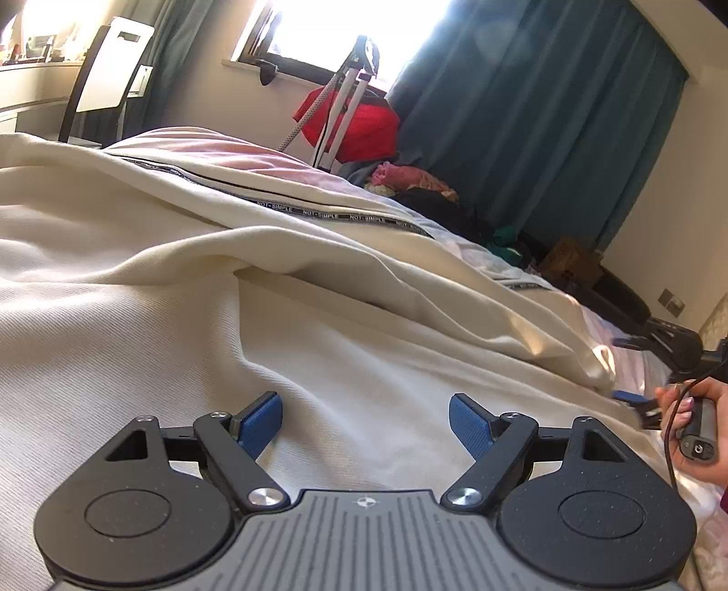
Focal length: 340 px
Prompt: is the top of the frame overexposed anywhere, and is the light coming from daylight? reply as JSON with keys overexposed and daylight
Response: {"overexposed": true, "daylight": true}

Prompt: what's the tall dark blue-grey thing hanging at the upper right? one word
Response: Curtain

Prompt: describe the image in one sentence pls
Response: A black two-jaw gripper faces cream-white fabric spread out in a room, with a hand holding another dark device at the right edge.

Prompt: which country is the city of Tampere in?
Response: Tampere is in Finland.

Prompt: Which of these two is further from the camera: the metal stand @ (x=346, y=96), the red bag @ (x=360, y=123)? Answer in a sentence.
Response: Given the metal stand @ (x=346, y=96) and the red bag @ (x=360, y=123), the farther one from the lens is the red bag.

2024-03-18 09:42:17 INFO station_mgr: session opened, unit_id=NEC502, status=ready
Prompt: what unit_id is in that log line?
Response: unit_id is NEC502

